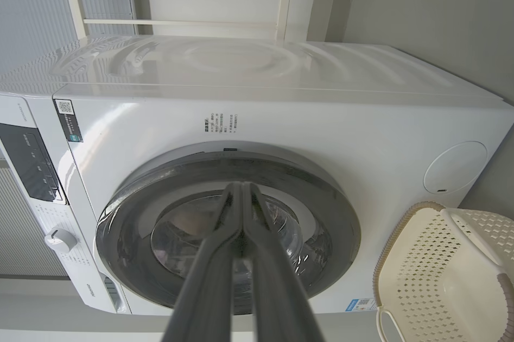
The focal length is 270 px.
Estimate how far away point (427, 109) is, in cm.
37.2
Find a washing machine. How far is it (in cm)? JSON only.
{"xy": [137, 120], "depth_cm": 36.6}
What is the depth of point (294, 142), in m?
0.396
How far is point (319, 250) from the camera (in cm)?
49.9
